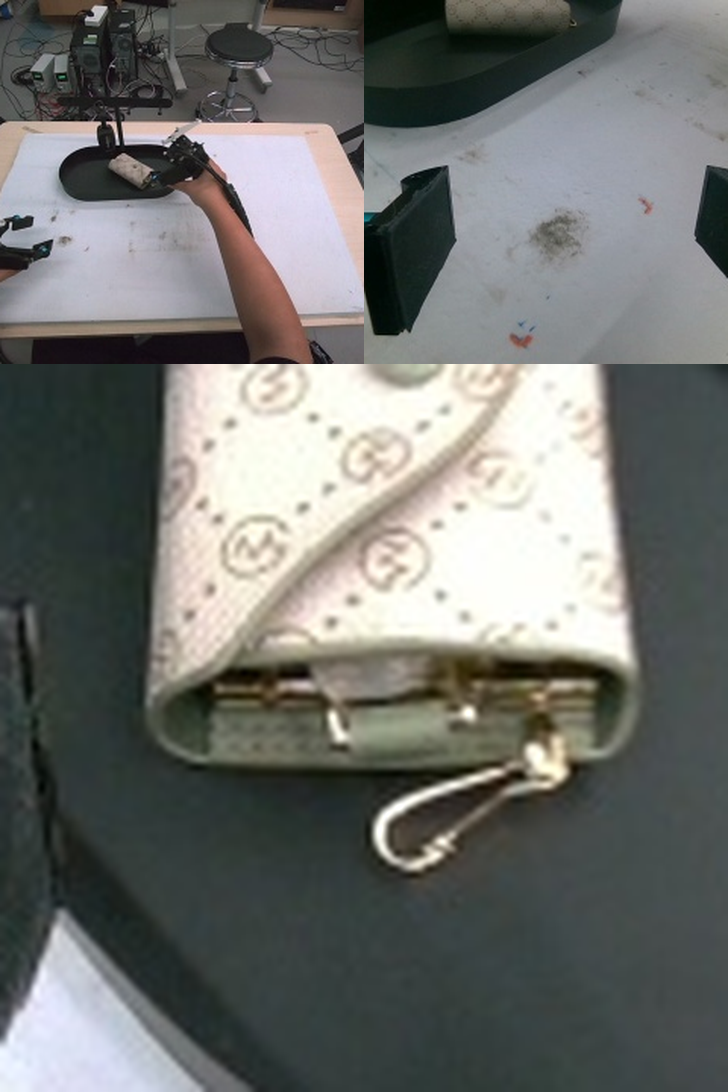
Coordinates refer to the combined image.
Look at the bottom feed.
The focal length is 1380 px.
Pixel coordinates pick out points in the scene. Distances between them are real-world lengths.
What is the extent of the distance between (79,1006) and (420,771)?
0.053 metres

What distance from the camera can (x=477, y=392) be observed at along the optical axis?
0.562 ft

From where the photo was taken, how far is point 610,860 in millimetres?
181

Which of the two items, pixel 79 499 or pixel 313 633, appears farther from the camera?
pixel 79 499

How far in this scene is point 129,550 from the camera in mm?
202

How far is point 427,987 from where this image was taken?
173mm

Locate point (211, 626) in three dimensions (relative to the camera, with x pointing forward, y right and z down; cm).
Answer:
(16.4, -1.8, -1.2)

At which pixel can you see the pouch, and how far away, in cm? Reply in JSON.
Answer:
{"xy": [395, 411], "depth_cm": 17.2}

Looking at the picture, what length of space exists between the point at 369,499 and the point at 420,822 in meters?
0.044

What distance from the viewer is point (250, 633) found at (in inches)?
6.40

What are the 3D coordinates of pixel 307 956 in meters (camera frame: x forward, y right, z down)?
(0.174, -0.007, 0.029)

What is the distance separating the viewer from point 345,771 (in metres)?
0.186

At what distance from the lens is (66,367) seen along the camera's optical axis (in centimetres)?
21.7

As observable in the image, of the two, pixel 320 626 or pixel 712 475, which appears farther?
pixel 712 475

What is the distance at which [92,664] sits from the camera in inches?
7.61

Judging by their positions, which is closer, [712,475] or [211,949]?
[211,949]

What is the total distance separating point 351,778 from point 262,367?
2.16 inches

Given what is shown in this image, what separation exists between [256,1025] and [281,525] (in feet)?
0.201
